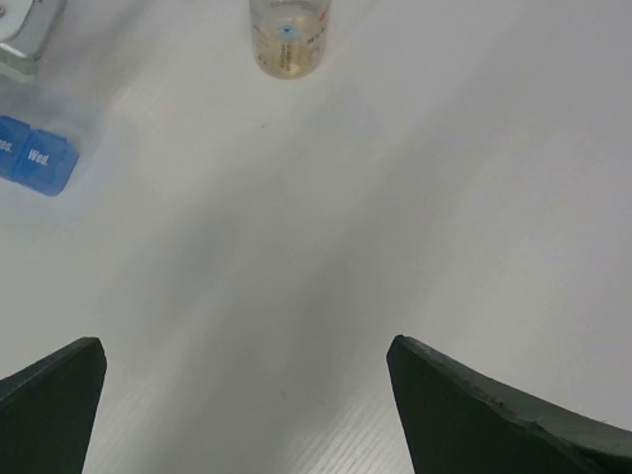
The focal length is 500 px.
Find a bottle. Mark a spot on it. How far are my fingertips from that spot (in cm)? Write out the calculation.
Where the fingertips would meet: pixel (245, 347), depth ≈ 14.9 cm
Bottle: pixel (289, 10), depth ≈ 29.0 cm
Forward = object depth - fingertip depth = 29.0 - 14.9 = 14.1 cm
Right of the fingertips ≈ 2.5 cm
Down from the fingertips ≈ -18.1 cm
Straight-line distance = √(forward² + right² + down²) = √(14.1² + 2.5² + (-18.1)²) = 23.1 cm
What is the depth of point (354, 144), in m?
0.338
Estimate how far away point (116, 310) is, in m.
0.330
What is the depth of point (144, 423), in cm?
31.6
